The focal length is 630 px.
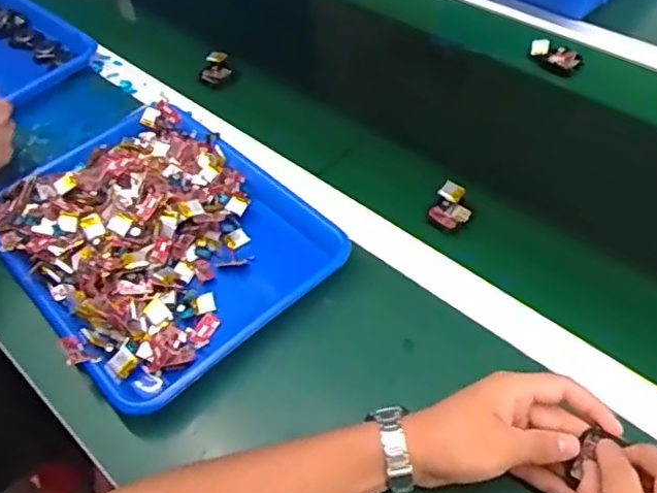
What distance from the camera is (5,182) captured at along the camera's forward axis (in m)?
0.633

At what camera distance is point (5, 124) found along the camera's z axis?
0.614 metres

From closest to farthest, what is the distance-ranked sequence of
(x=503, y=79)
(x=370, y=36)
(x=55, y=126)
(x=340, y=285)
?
1. (x=340, y=285)
2. (x=55, y=126)
3. (x=370, y=36)
4. (x=503, y=79)

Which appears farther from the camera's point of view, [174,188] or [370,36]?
[370,36]

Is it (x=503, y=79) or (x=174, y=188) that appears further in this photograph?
(x=503, y=79)

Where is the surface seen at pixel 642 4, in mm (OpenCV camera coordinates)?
(424, -327, 857)

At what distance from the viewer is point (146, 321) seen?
1.784 ft

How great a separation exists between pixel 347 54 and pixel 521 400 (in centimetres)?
77.1

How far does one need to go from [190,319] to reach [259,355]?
0.226 ft

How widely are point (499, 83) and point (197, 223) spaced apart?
78.0cm

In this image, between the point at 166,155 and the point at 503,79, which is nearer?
the point at 166,155

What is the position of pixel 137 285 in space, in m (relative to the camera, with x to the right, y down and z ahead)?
(-0.172, 0.035, 0.562)

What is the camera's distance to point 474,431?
1.307 feet

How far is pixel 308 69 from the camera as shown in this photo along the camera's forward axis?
1.036 metres

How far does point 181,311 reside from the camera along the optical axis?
0.550 m

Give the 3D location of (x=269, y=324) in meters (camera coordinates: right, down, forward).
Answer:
(-0.050, 0.066, 0.530)

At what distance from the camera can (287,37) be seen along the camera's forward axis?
97.0 cm

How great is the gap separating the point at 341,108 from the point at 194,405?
733 mm

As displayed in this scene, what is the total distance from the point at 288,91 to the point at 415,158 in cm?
32.9

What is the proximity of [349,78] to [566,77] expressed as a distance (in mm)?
427

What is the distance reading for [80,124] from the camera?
73.5cm

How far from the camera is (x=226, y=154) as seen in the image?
0.654 metres

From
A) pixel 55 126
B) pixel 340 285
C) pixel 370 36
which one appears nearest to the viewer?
pixel 340 285
